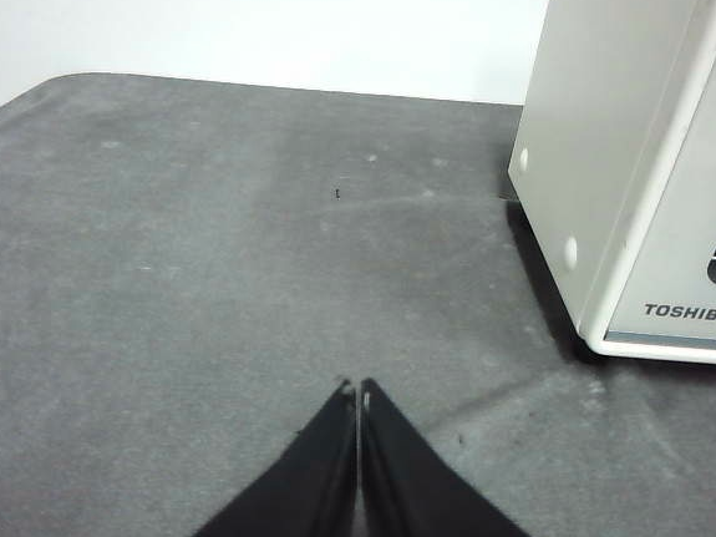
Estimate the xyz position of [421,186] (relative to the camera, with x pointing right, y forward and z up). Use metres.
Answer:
(0.054, 0.480, 0.070)

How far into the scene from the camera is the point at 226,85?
0.677 meters

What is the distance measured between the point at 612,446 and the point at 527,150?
209mm

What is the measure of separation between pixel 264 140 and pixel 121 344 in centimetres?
29.8

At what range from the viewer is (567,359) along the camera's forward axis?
30.9 cm

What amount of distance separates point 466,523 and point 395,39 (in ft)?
2.141

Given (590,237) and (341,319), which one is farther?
(341,319)

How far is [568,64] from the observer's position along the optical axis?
1.054 ft

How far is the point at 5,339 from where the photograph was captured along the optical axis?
29.5cm

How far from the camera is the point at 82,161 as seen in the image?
0.477 m

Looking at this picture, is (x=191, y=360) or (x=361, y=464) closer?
(x=361, y=464)

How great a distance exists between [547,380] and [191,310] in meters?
0.198

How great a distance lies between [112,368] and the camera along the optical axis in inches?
11.14

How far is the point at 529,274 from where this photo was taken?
0.376 meters

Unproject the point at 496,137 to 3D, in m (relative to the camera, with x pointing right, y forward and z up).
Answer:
(0.144, 0.588, 0.136)

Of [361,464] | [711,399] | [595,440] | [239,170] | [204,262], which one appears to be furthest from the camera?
[239,170]

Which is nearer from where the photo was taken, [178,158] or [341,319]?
[341,319]

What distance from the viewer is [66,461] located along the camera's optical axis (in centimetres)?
23.8

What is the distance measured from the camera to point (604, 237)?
0.855ft

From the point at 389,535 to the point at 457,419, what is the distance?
19.8 cm

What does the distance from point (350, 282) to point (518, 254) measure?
0.126 meters

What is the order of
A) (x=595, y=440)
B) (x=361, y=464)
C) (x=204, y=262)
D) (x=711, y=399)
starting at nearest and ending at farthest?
(x=361, y=464)
(x=595, y=440)
(x=711, y=399)
(x=204, y=262)

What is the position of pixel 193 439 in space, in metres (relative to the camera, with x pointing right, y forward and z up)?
(-0.072, 0.251, -0.075)
